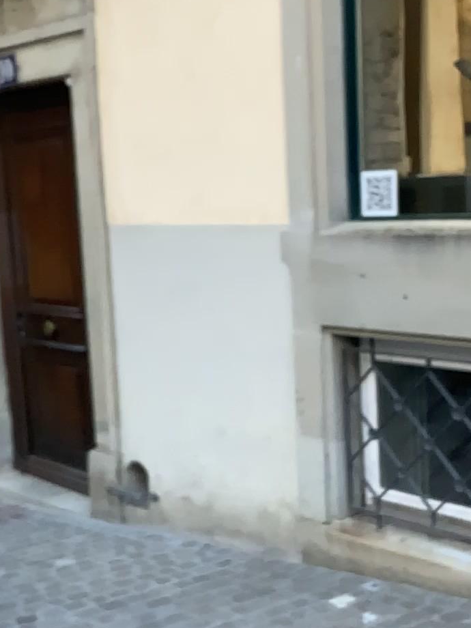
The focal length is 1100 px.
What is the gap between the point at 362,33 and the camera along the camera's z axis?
4792 millimetres

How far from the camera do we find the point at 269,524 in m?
4.84

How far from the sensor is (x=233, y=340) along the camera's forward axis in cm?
487

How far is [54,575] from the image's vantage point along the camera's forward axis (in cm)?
470

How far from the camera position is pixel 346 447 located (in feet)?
15.0

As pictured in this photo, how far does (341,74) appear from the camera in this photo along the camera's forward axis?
434cm

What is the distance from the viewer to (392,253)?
413 centimetres

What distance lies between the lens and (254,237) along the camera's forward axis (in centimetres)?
470
